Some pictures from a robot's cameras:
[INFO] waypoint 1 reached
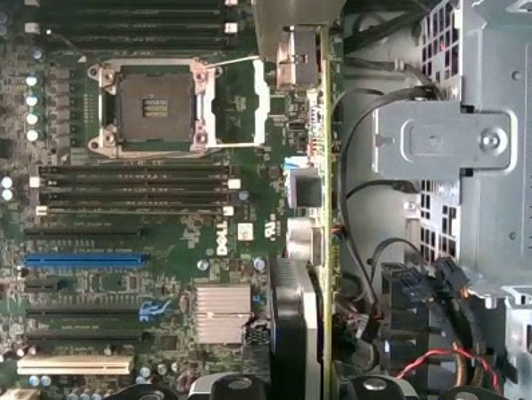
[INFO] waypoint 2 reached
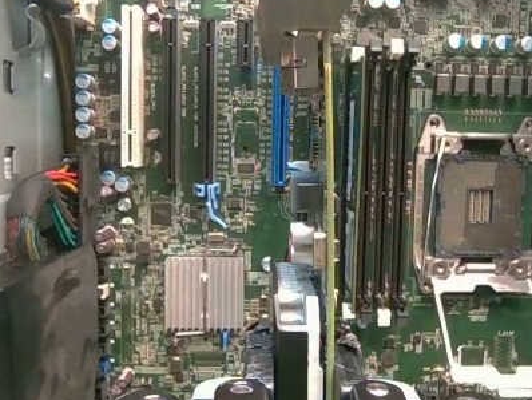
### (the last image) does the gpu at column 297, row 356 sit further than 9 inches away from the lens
no

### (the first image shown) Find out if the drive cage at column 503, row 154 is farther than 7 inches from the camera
yes

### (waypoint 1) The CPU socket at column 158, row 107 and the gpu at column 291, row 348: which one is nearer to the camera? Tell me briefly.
The gpu is closest.

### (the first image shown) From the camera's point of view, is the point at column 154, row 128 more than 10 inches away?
yes

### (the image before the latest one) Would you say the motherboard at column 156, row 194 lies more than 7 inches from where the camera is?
yes

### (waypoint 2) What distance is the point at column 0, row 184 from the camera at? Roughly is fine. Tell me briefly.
Approximately 9 inches.

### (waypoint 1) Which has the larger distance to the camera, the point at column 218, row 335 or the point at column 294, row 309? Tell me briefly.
The point at column 218, row 335 is the more distant one.

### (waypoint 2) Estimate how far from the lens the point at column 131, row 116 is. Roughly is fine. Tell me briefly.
Its depth is about 11 inches.

